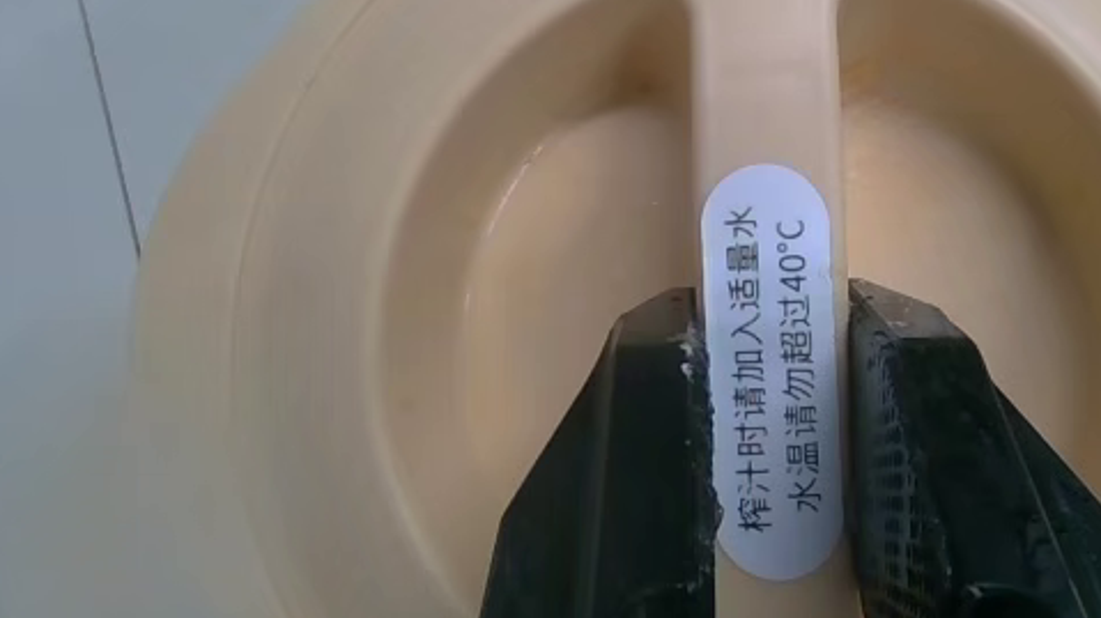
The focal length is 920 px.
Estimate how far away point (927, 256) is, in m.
0.11
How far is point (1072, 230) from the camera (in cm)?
10.9
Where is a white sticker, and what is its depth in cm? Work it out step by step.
Pixel: (768, 368)
Endpoints: (763, 165), (782, 581)
Apparent size = √((782 − 763)² + (581 − 165)²) = 416 px
Real size ≈ 4.1 cm
Depth = focal length × real size / apparent size = 920 × 4.1 / 416 = 9.1 cm
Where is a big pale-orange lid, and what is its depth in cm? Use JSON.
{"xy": [727, 145], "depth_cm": 9.6}
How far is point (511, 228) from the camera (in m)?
0.12
